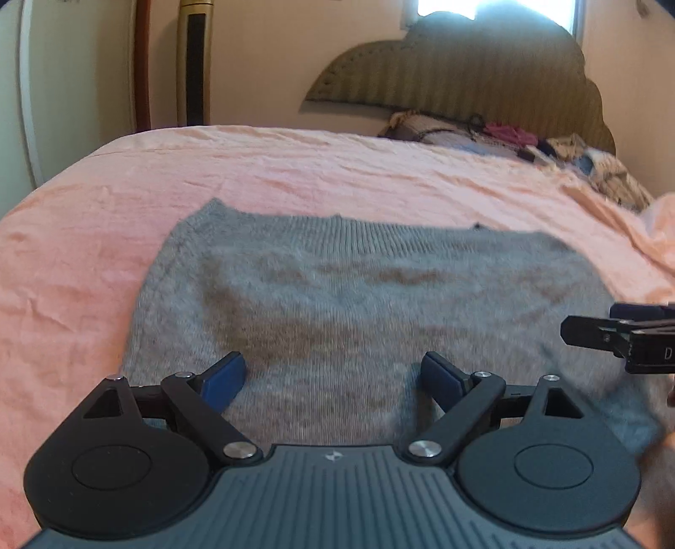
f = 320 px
> Which one is less deep in the scene, the spot at pixel (476, 367) or the spot at pixel (284, 178)?
spot at pixel (476, 367)
> Say how far the spot at pixel (555, 453) is from the spot at pixel (284, 178). Give it in cm.
37.6
> What distance is the spot at pixel (436, 234) from the camera at in cm?
28.1
> Estimate how far from the lens the spot at pixel (105, 498) is. Give it in cm.
3.6
> So is the spot at pixel (555, 453) further from the camera than 2 centimetres, would you say? Yes or no?
yes
> Measured from the camera, is the spot at pixel (560, 135) farther than the spot at pixel (326, 194)? Yes or no?
yes
> Determine the distance from the spot at pixel (476, 367) to the spot at pixel (105, 498). Give it in cm.
16.6
> Please give distance of the spot at pixel (560, 135) from the spot at pixel (436, 234). Give it in cm.
177.9
